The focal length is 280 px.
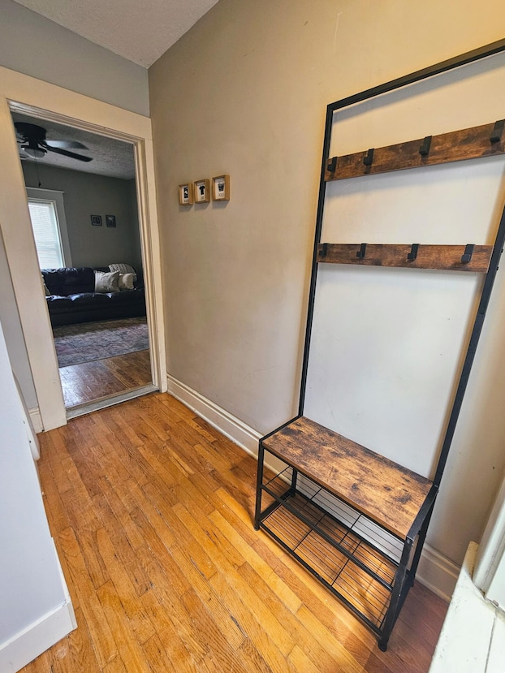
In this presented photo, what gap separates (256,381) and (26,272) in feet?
5.45

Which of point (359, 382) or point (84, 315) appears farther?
point (84, 315)

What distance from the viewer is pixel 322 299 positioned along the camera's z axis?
1.31 meters

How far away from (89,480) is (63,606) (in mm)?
762

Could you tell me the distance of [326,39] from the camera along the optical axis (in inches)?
43.8

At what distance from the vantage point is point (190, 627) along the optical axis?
1.03 m

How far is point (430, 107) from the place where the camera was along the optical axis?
913mm

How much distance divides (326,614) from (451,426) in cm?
87

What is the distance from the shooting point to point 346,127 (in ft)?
3.64

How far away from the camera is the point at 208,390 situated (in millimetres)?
2210

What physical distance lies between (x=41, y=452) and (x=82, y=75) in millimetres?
2499

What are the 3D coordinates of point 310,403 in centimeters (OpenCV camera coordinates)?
(31, 35, 145)

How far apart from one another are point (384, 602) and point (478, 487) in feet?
1.99

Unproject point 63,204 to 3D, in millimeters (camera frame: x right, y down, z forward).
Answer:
(-3611, -2539, 5350)

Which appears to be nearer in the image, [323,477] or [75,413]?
[323,477]

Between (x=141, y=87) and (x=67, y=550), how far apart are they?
2.93 m

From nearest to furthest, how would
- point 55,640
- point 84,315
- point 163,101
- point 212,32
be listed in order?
point 55,640 → point 212,32 → point 163,101 → point 84,315

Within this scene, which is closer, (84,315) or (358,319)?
(358,319)

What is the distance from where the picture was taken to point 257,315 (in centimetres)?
166

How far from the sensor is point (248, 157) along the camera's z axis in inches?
59.4

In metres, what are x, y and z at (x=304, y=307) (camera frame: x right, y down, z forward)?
(0.27, -0.15, 1.42)

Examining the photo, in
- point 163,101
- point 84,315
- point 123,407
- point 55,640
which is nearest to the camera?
point 55,640

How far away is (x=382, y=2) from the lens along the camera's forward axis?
0.95 metres
